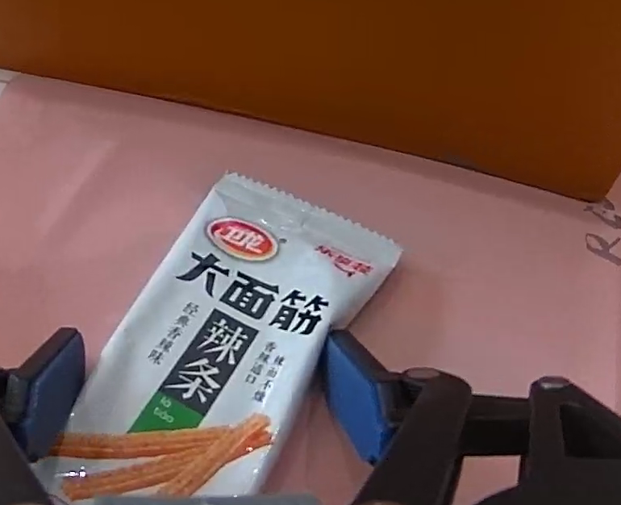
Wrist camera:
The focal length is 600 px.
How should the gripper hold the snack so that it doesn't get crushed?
Gently, by its sides
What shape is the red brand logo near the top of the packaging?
Oval
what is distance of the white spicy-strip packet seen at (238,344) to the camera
0.141 m.
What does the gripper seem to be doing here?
Picking up a snack packet
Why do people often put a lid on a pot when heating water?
A lid traps heat, so the water boils sooner.
